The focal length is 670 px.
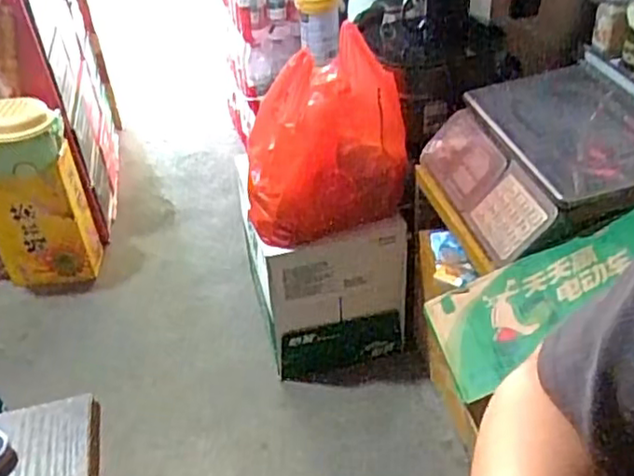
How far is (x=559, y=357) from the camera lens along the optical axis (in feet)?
1.309

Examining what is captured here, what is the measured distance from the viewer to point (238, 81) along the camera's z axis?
6.448ft

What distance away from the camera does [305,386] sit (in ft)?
4.705

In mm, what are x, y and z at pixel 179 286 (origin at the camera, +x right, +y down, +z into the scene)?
(-345, 121, 1693)

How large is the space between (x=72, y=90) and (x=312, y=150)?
922 mm

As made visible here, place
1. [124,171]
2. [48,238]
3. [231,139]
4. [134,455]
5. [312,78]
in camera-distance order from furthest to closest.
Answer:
1. [231,139]
2. [124,171]
3. [48,238]
4. [134,455]
5. [312,78]

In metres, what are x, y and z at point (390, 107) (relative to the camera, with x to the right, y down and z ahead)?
(0.130, -0.231, 1.197)

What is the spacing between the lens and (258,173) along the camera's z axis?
1.205 meters

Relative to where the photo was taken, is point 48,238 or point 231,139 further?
point 231,139

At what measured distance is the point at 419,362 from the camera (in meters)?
1.455

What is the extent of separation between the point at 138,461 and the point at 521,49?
44.27 inches

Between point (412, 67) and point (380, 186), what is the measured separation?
0.231 m

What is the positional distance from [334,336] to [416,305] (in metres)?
0.181

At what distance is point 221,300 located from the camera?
1.627m

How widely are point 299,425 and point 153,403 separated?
31.0 cm

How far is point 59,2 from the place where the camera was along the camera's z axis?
5.663 ft

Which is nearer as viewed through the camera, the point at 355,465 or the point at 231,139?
the point at 355,465

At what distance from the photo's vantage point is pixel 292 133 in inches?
45.34

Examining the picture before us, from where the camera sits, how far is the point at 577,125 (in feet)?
3.652

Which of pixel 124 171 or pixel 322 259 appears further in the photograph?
pixel 124 171

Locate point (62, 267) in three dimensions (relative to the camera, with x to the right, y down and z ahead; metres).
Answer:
(-0.637, 0.073, 1.685)

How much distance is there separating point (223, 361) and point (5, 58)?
0.792 metres

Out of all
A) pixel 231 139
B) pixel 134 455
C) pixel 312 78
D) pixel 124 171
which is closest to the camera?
pixel 312 78
